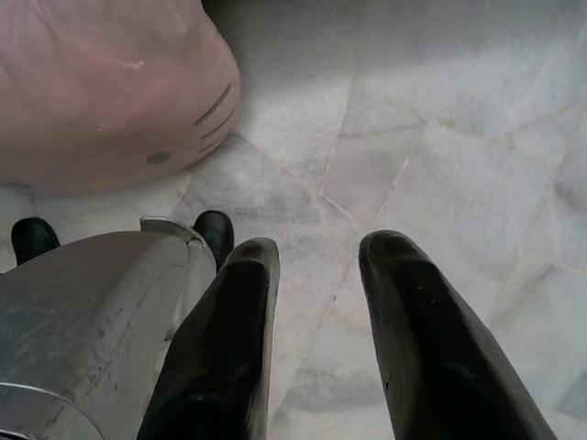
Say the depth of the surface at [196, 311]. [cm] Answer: ~7 centimetres.
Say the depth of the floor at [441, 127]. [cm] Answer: ~61 centimetres.
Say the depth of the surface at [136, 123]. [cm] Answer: ~36 centimetres.
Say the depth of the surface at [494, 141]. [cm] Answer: ~61 centimetres.
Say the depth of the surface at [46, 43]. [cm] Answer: ~29 centimetres.
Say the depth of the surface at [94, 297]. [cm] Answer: ~14 centimetres.
